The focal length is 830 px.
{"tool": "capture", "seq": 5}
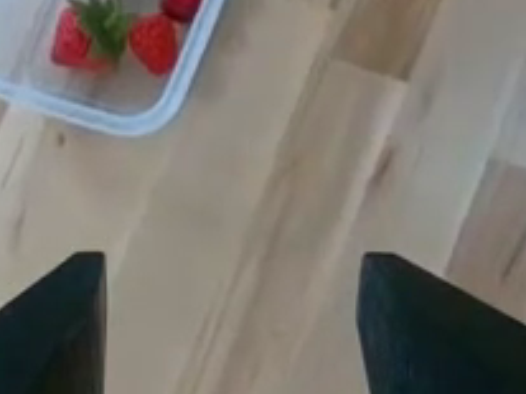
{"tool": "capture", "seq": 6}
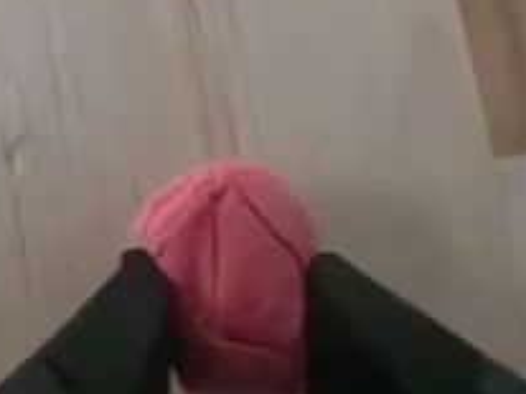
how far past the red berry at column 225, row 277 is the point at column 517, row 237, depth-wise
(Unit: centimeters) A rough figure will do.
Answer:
3
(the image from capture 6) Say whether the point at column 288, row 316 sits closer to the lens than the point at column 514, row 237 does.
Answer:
Yes
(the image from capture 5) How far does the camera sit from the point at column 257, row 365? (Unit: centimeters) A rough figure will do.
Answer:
36
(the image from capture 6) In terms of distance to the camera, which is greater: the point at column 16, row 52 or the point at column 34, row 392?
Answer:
point at column 16, row 52
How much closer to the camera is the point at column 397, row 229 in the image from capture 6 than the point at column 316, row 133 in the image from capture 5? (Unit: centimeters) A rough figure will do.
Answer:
26
